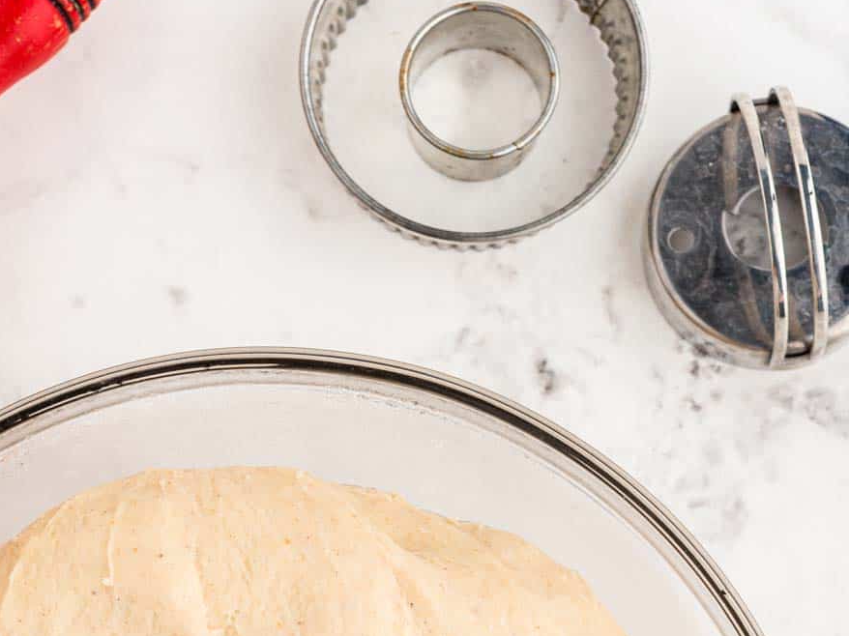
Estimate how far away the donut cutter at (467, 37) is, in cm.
76.2
